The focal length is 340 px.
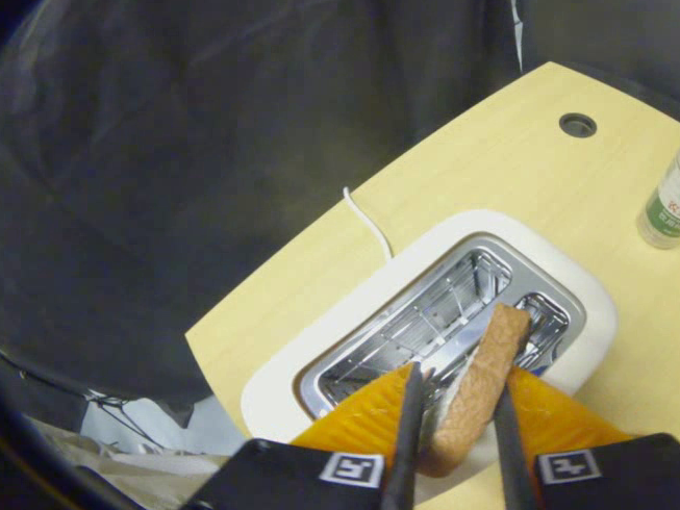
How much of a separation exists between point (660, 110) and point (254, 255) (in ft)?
2.70

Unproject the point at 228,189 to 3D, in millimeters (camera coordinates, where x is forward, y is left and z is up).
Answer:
(559, 198, 119)

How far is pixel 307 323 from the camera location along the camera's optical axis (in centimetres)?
40.1

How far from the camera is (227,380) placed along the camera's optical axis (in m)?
0.41

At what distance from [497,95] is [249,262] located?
0.58 m

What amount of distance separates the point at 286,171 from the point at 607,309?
0.54m

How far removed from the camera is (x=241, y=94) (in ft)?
1.46

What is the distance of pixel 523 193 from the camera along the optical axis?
35.3 cm

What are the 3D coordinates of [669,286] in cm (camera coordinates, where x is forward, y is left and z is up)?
(22.7, -32.7, -4.7)

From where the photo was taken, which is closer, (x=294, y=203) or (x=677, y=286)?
(x=677, y=286)

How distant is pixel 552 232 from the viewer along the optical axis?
316mm

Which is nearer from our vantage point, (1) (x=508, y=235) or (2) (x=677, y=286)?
(1) (x=508, y=235)

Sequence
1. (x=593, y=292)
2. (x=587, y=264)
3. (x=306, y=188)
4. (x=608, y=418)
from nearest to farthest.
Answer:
(x=593, y=292) → (x=608, y=418) → (x=587, y=264) → (x=306, y=188)

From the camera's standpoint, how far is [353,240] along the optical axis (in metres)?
0.43

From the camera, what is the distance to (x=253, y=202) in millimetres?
596

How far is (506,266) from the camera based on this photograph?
0.16 m

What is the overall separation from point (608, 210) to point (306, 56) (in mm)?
484

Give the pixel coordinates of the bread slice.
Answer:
(484, 376)
